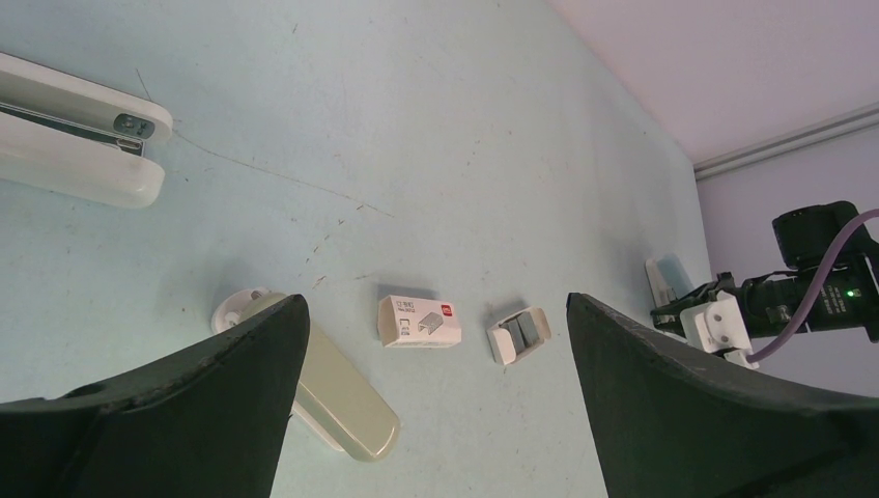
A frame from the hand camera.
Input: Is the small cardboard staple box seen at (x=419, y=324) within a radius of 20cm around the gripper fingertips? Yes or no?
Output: yes
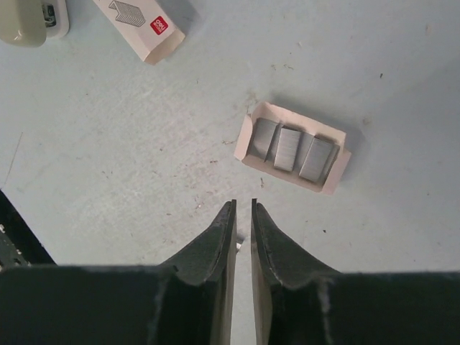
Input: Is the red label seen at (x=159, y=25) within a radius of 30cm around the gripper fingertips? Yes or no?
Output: yes
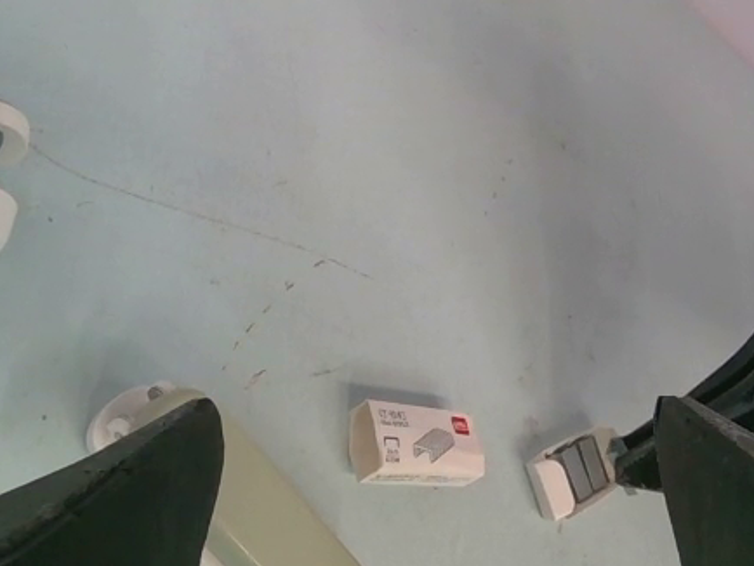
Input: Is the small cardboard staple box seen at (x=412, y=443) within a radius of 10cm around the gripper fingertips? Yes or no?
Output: no
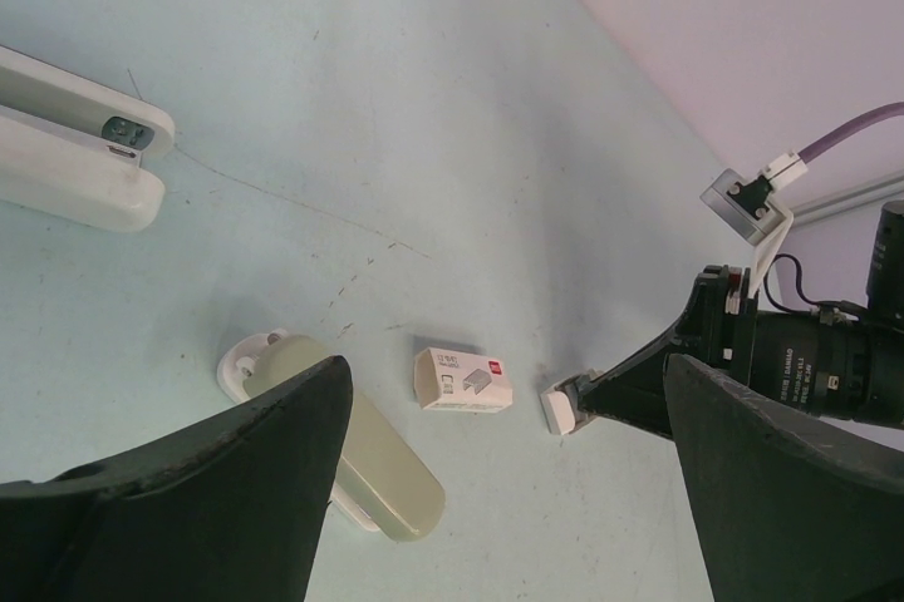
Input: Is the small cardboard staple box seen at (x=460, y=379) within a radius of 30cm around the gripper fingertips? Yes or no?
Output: yes
